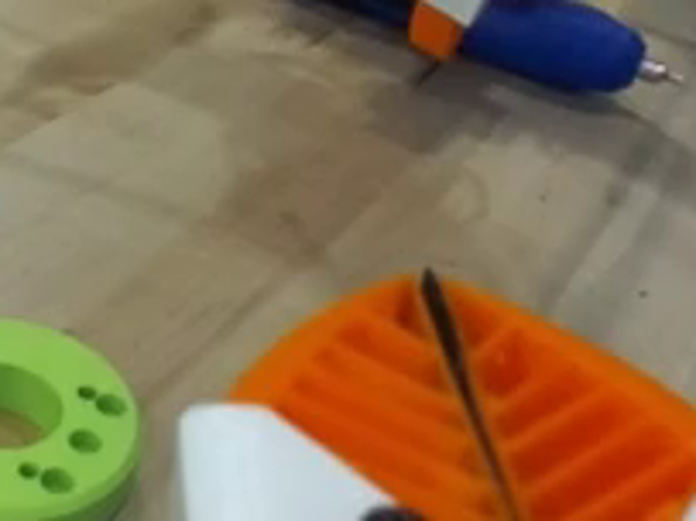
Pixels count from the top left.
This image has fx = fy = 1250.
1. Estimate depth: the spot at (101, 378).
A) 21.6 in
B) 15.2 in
B) 15.2 in
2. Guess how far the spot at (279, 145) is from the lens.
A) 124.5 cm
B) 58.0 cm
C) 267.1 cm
B) 58.0 cm
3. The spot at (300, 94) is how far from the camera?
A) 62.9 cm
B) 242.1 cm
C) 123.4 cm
A) 62.9 cm
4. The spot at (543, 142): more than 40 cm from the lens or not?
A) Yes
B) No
A) Yes
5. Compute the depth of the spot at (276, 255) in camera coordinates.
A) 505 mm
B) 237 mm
A) 505 mm
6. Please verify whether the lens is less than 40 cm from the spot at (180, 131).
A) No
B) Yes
A) No
